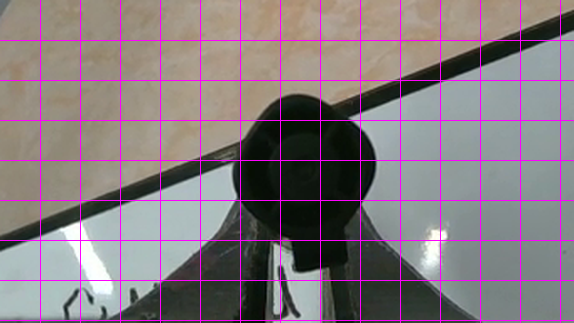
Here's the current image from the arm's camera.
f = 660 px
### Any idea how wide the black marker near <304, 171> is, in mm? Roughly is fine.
17 millimeters.

